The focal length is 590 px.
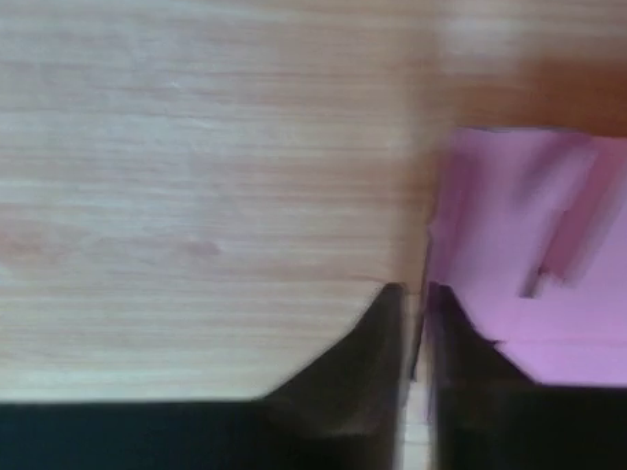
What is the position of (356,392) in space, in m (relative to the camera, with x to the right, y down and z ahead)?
(0.006, 0.022, 0.082)

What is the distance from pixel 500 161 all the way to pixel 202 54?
0.078 m

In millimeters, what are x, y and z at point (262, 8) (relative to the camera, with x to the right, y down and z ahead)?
(-11, -52, 140)

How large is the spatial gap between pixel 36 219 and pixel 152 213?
30 mm

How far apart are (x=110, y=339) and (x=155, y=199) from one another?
48 mm

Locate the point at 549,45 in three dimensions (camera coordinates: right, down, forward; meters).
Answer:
(0.057, -0.046, 0.135)

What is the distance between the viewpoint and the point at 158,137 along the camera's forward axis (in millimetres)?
155

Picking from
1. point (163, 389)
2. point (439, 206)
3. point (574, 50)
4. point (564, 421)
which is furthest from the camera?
point (163, 389)

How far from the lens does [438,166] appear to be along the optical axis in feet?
0.495

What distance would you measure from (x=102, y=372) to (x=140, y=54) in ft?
0.314

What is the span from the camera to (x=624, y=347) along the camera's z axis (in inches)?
6.67

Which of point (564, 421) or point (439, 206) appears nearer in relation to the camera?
point (564, 421)

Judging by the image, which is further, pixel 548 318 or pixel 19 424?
pixel 548 318

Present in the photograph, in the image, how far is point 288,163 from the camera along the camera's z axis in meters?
0.155

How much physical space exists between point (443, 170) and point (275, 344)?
72mm

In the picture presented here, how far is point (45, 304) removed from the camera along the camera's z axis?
0.179 metres

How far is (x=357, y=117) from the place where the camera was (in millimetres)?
148

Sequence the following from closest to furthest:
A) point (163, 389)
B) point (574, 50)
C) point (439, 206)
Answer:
point (574, 50) → point (439, 206) → point (163, 389)

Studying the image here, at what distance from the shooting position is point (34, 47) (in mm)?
149

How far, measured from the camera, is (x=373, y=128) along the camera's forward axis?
0.149 meters

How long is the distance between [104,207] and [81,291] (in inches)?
1.08

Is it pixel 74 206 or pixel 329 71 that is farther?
pixel 74 206

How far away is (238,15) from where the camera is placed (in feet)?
0.462
